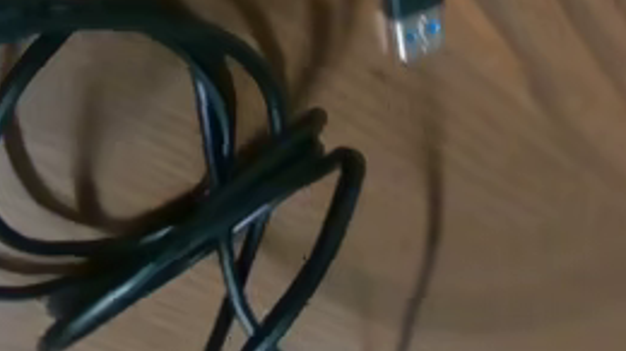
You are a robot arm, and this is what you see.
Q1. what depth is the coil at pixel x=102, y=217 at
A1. ~20.5 centimetres.

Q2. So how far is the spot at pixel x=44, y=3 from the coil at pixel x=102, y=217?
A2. ~6.7 centimetres.

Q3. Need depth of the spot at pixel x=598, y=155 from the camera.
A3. ~27.5 centimetres.

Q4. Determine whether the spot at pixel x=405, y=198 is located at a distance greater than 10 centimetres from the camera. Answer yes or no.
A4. Yes.

